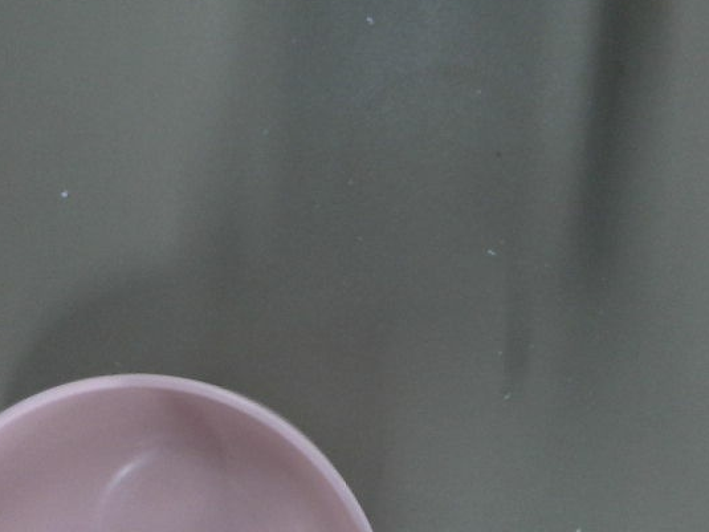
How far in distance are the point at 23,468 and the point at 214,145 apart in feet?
0.388

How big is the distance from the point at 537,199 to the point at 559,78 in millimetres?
42

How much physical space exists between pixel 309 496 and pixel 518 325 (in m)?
0.090

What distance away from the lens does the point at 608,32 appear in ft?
0.698

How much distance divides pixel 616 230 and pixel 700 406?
67 millimetres

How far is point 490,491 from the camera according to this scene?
0.211 metres

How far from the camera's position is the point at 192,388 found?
163mm

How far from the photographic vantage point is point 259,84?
215mm

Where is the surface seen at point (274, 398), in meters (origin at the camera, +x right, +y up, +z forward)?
(-0.028, -0.046, 0.213)

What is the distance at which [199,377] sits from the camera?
0.701 feet

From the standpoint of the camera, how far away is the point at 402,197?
21.3 cm

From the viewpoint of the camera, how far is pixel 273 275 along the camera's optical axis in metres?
0.214

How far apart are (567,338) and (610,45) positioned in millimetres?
102

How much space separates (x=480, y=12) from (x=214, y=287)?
133 mm

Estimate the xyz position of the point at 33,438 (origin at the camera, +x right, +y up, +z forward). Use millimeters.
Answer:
(-91, -49, 173)

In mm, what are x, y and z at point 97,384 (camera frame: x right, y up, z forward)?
(-68, -31, 162)

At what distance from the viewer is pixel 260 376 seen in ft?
0.699

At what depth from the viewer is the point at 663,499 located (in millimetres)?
210
